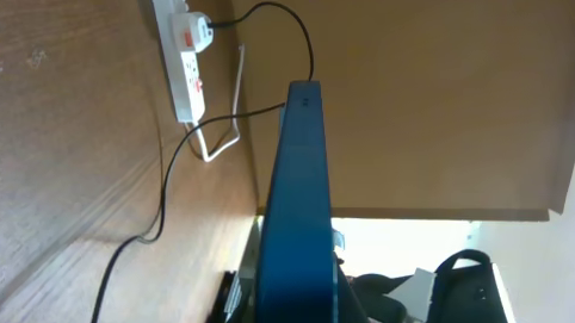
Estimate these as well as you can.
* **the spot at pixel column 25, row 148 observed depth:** 0.294 m
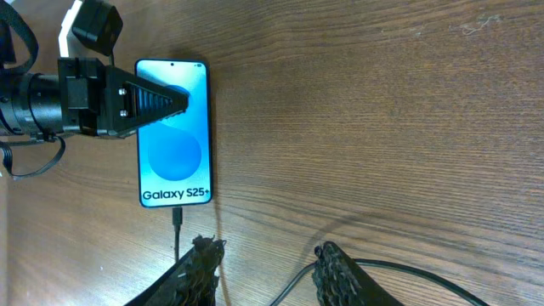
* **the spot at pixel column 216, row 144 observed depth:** 0.310 m
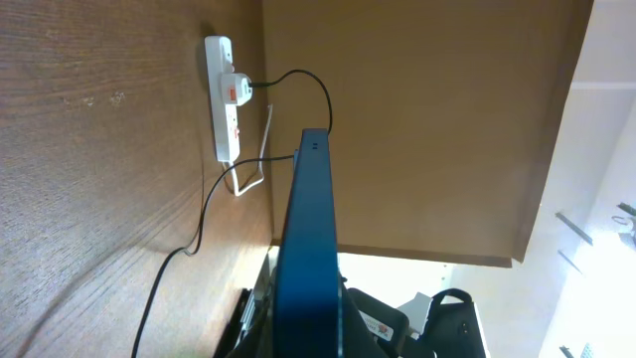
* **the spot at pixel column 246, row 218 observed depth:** 0.754 m
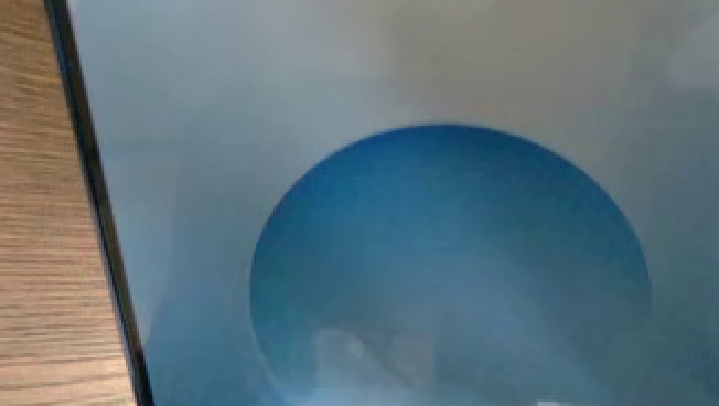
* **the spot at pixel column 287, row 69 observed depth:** 0.072 m
